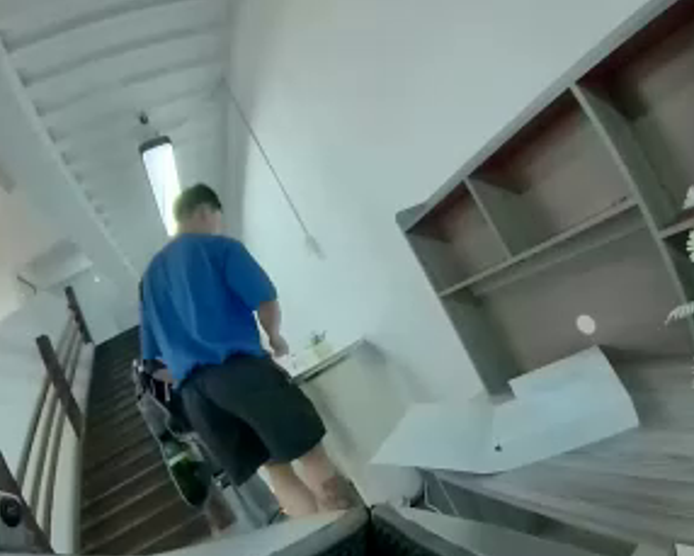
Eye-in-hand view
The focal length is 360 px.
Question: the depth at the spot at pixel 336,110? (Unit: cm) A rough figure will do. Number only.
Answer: 135

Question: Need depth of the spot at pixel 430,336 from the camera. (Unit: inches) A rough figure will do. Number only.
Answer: 55

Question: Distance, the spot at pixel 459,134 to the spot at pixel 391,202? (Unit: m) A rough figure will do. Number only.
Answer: 0.41

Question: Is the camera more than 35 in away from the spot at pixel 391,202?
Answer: Yes

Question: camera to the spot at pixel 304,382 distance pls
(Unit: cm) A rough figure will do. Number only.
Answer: 152

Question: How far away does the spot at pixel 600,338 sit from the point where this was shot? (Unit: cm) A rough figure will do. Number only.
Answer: 74

